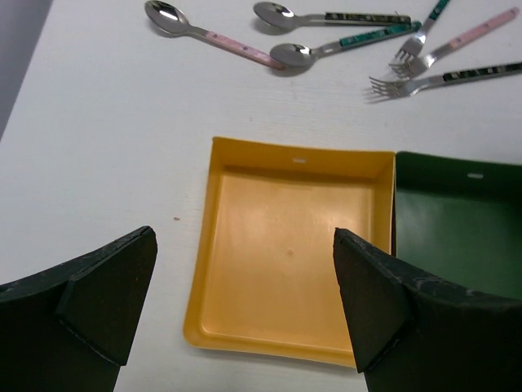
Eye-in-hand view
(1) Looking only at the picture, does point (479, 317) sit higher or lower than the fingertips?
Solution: lower
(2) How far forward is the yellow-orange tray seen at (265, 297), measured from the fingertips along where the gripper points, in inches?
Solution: ~2.0 inches
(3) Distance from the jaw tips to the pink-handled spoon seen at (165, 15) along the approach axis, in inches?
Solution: ~15.0 inches
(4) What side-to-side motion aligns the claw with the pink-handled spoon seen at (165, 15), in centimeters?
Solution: left: 11.8 centimeters
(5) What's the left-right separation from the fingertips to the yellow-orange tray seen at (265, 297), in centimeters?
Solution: right: 1.6 centimeters
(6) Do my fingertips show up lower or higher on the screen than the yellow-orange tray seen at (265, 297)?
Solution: higher
